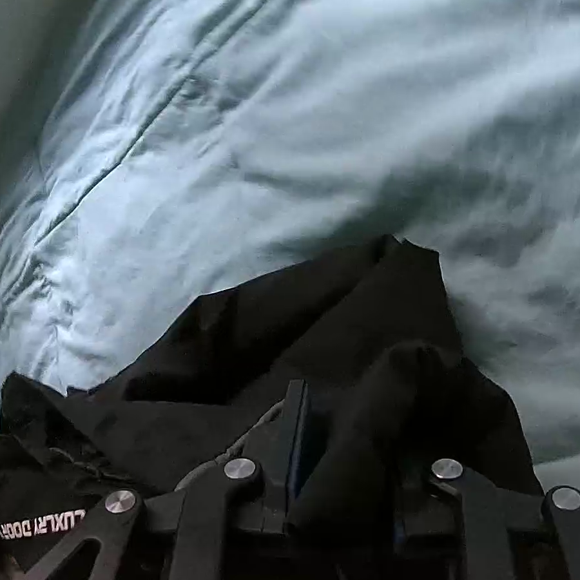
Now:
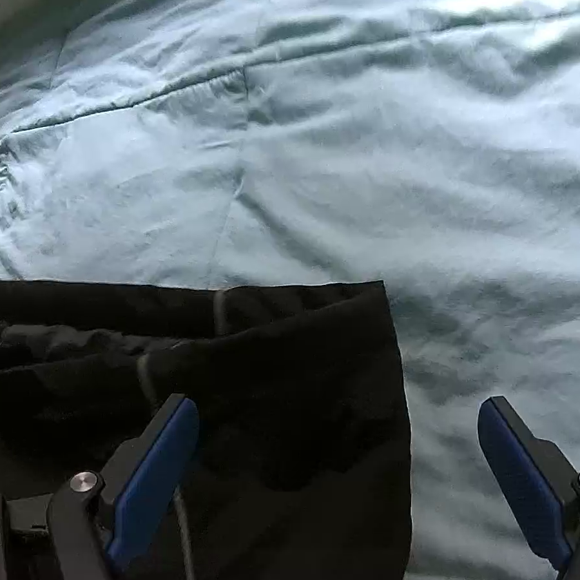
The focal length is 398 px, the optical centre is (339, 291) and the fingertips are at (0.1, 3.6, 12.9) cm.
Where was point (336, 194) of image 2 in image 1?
[320, 124]
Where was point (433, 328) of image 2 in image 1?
[468, 191]
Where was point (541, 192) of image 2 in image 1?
[500, 16]
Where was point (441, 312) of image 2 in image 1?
[467, 171]
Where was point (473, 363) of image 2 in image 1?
[524, 206]
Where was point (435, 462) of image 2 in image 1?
[536, 326]
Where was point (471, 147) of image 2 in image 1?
[415, 17]
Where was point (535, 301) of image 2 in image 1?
[549, 115]
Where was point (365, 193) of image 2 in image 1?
[344, 109]
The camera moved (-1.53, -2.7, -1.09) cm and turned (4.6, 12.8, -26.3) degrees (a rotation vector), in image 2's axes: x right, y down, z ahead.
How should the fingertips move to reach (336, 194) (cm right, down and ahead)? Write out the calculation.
In image 1: (320, 124)
Lens distortion: too large to triangulate
Estimated depth ≈ 22.2 cm
Right of the camera = (x - centre x) × depth / focal length = (336 - 339) × 22.2 / 398 = -0.2 cm
Down from the camera = (y - centre y) × depth / focal length = (194 - 291) × 22.2 / 398 = -5.4 cm
Offset = (right, down, depth) - fingertips = (-0.2, -5.4, 22.2) - (0.1, 3.6, 12.9) = (-0.3, -9.0, 9.3) cm
Between the fingers? no
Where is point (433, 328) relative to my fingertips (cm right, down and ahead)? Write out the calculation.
In image 1: (468, 191)
Lens distortion: small
With the camera's turn undone = (468, 191) rotated by (-4.6, -12.8, 26.3) degrees = (398, 271)
Shift in y = 271 - 328 = -57 px
Pixels from centre = 271 - 291 = -20 px
Depth = (focal length × move down - pixels from centre × move ahead) / shift = (398 × (-2.7) - (-20) × (-1.09)) / (-57) = (-1074.6 - 21.8) / (-57) = -1096.4 / (-57) = 19.2 cm
Right of the camera = (x - centre x) × depth / focal length = (433 - 339) × 19.2 / 398 = 4.5 cm
Down from the camera = (y - centre y) × depth / focal length = (328 - 291) × 19.2 / 398 = 1.8 cm
Offset = (right, down, depth) - fingertips = (4.5, 1.8, 19.2) - (0.1, 3.6, 12.9) = (4.4, -1.8, 6.3) cm
Between the fingers? no
